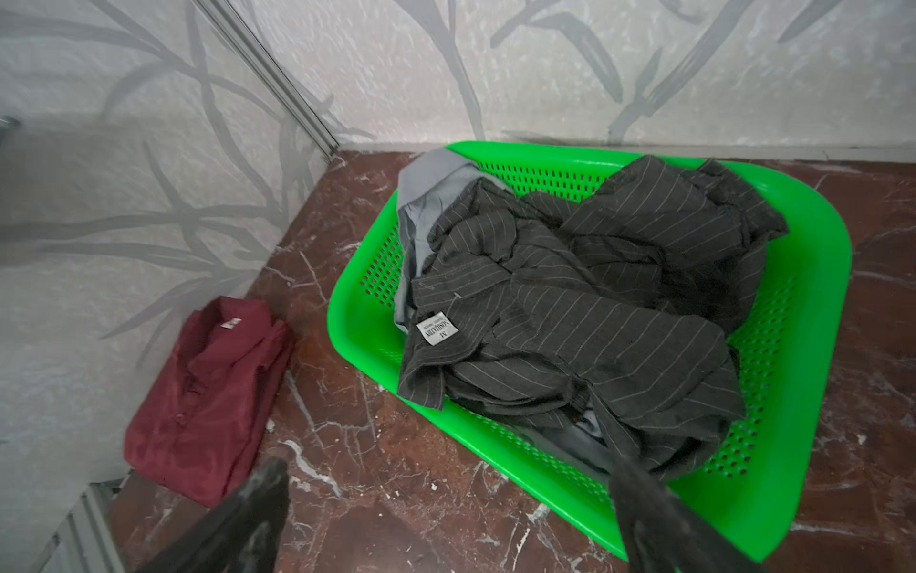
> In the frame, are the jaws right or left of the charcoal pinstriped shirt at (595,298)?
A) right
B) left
B
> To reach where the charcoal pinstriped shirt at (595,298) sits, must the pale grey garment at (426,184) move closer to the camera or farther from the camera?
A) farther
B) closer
B
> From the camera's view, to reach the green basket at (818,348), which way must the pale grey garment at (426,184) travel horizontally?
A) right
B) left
A
